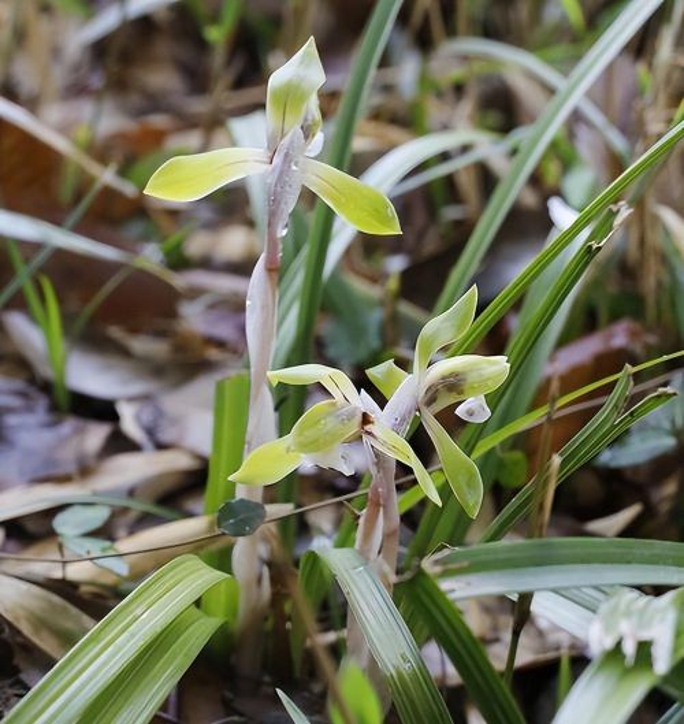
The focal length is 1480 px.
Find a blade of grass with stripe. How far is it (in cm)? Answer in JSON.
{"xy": [226, 490], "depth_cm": 34.0}
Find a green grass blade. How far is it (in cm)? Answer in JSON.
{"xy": [576, 457], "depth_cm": 29.7}
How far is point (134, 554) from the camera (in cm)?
35.9
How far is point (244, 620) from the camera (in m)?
0.334
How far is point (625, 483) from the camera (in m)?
0.425
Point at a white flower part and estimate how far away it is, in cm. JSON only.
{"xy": [331, 460], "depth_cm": 27.9}
